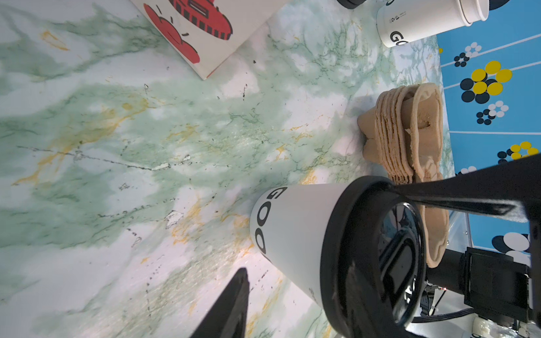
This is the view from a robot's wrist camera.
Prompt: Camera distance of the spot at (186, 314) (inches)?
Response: About 7 in from the camera.

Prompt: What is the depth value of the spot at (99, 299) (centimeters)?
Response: Looks like 15 cm.

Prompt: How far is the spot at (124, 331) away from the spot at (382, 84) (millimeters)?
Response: Approximately 391 mm.

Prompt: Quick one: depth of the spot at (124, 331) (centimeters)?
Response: 16 cm, roughly.

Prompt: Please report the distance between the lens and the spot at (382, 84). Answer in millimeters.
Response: The spot at (382, 84) sits about 329 mm away.

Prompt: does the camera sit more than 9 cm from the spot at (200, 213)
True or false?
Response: True.

